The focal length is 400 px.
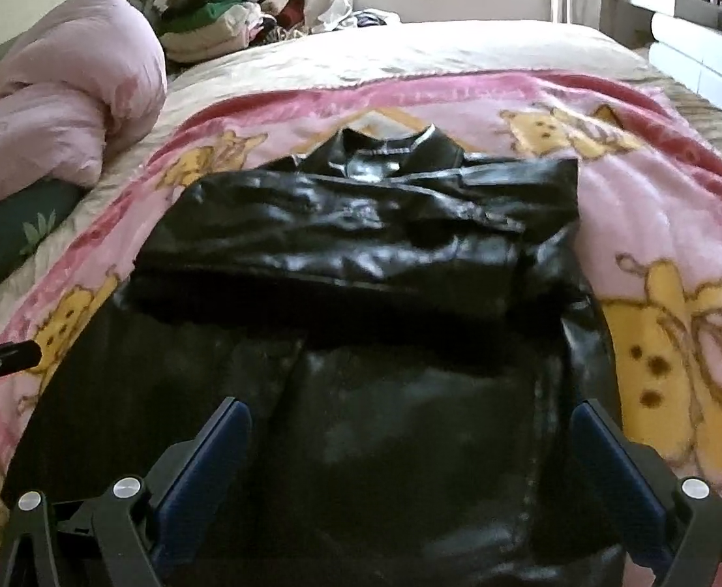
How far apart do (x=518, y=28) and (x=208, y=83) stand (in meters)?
1.212

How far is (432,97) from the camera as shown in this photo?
2.099ft

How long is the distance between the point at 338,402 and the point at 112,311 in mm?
264

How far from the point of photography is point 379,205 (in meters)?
0.357

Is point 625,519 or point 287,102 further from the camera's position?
point 287,102

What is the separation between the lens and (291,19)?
2095 mm

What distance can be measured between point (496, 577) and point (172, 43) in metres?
2.479

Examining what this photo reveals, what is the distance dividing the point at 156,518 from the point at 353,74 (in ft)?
3.393

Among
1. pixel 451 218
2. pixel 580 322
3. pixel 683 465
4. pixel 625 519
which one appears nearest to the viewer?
pixel 625 519

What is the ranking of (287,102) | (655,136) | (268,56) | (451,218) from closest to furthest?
(451,218), (655,136), (287,102), (268,56)

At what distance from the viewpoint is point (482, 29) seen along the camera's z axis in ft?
4.002

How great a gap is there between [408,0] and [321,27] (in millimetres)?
775

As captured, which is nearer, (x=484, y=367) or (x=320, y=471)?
(x=320, y=471)

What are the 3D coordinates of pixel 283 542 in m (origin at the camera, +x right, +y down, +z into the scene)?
(-0.046, 0.135, 0.186)

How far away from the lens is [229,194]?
0.418 m

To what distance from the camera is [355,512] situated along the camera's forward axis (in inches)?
7.58

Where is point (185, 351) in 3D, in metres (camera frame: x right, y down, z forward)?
(-0.142, 0.046, 0.298)

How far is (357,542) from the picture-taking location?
0.180 m

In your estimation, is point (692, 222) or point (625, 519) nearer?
point (625, 519)

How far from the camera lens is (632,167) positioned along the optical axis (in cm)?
38.2

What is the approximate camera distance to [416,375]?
25.2 cm

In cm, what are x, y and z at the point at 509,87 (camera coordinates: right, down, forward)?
(26.4, -38.3, 63.2)

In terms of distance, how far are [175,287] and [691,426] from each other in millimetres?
416
